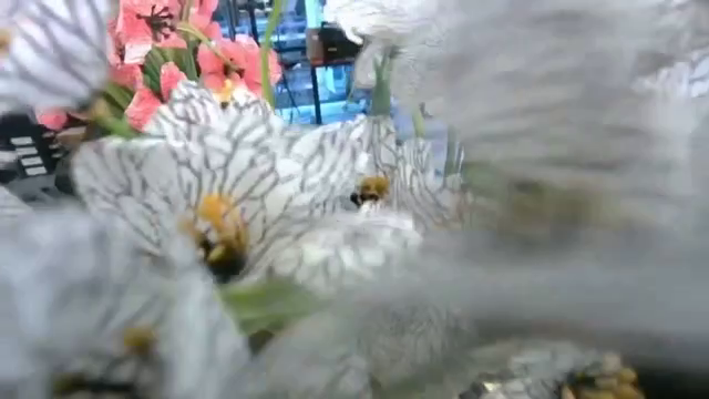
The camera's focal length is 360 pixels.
what is distance of the spot at pixel [37, 29] to the camera
Relative to the camera, the spot at pixel [37, 29] sits at a depth of 15.0 centimetres.
Based on this photo, what's the distance between the spot at pixel [37, 29] and the spot at pixel [82, 368]?
The spot at pixel [82, 368] lies at a distance from the spot at pixel [37, 29] of about 17.9 centimetres.
Where along the depth axis is the spot at pixel [136, 370], counting from the camera?
The distance from the camera to the spot at pixel [136, 370] is 3.8 centimetres.
The spot at pixel [82, 368] is how far from the camera?
From the viewpoint of this photo, the spot at pixel [82, 368] is 3.5 centimetres away.
